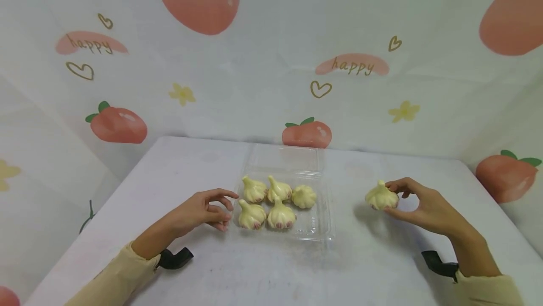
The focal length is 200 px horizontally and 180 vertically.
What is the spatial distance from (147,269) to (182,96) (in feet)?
1.49

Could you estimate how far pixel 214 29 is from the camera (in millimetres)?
429

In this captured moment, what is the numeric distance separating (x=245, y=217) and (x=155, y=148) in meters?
0.42

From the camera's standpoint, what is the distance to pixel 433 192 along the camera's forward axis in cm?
37.0

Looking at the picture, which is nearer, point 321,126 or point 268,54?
point 268,54

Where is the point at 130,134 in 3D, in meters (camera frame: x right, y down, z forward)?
(-0.468, -0.067, 0.645)

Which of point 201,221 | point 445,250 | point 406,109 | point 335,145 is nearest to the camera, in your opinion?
point 201,221

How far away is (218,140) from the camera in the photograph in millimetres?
662

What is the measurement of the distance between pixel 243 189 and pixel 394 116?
0.46m

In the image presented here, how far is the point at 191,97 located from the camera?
21.84 inches

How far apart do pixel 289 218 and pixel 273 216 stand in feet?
0.11

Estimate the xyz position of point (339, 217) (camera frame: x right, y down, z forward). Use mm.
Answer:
(155, 170, 473)

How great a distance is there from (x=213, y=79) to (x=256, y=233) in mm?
431

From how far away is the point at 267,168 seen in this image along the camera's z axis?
23.01 inches

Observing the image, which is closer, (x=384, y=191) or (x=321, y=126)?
(x=384, y=191)

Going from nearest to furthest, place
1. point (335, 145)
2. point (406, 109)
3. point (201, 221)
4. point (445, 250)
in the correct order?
1. point (201, 221)
2. point (445, 250)
3. point (406, 109)
4. point (335, 145)

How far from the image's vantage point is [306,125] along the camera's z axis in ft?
1.96

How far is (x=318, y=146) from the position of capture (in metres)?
0.64

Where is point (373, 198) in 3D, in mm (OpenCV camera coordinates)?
(209, 106, 417)

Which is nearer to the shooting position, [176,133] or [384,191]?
[384,191]

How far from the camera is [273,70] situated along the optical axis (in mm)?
469

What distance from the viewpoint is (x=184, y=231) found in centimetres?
36.0

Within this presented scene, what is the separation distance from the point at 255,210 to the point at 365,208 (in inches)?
10.95
